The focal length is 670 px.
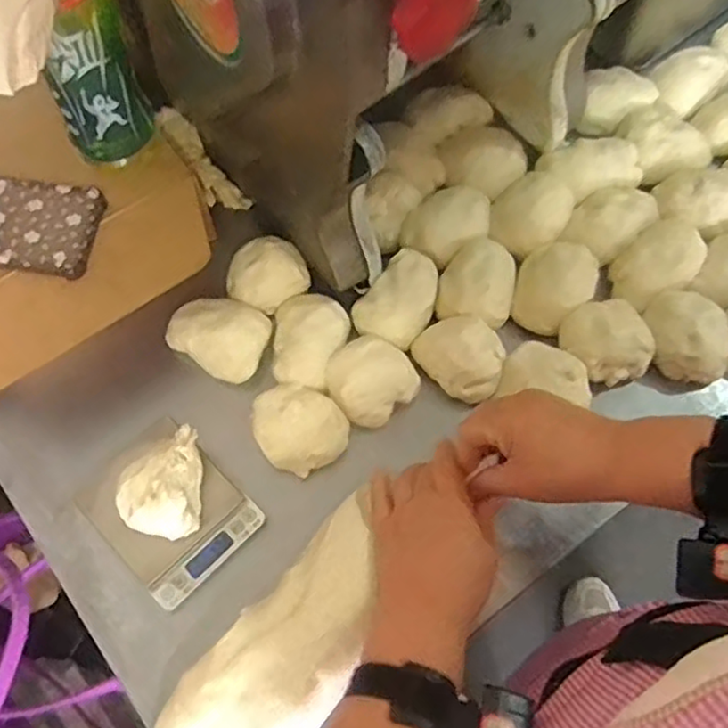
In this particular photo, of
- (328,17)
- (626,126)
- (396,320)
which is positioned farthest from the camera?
(626,126)

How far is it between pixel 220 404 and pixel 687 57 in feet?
1.80

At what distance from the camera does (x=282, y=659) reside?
0.43 m

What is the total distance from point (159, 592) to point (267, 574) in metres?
0.08

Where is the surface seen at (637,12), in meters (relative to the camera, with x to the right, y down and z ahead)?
(0.256, -0.327, 0.672)

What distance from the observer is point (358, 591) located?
44.1 cm

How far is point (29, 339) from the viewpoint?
0.50 metres

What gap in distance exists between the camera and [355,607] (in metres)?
0.44

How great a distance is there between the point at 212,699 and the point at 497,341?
348 millimetres

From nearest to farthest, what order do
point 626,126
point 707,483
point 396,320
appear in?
point 707,483, point 396,320, point 626,126

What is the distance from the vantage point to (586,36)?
0.55 metres

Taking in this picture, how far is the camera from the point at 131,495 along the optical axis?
478 mm

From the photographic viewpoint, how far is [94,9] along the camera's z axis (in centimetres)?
44.6

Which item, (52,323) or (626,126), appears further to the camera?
(626,126)

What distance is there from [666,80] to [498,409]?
0.43 m

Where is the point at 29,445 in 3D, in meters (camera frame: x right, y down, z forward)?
(-0.290, 0.072, 0.559)

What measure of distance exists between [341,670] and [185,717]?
0.11 m

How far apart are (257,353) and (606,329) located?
28.7 cm

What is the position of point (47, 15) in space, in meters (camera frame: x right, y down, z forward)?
(-0.183, -0.199, 0.393)

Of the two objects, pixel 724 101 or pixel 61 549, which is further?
pixel 724 101

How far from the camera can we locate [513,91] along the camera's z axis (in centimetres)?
63.2

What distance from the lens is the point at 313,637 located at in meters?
0.43

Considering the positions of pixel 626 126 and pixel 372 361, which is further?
pixel 626 126
